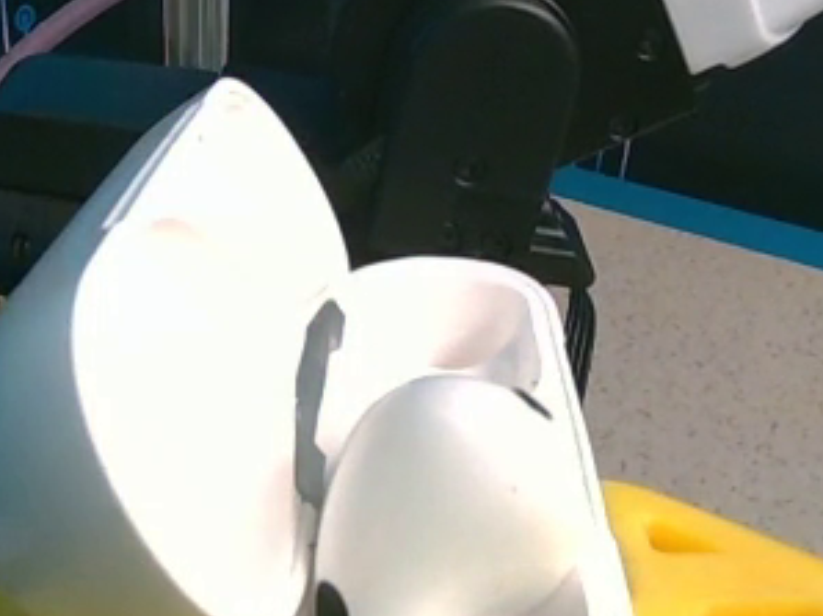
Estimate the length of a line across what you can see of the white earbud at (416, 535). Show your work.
True size ≈ 1.5 cm
Endpoints: (326, 505), (559, 582)
Size in the image = √((559 - 326)² + (582 - 505)²) = 245 px
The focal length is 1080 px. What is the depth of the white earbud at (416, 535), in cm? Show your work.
Depth = focal length · true size / size in the image = 1080 · 1.5 / 245 = 6.6 cm
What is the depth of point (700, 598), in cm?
7.0
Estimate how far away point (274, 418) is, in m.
0.072
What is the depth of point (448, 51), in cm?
18.8
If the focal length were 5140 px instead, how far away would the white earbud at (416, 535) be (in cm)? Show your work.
Depth = focal length · true size / size in the image = 5140 · 1.5 / 245 = 31.5 cm
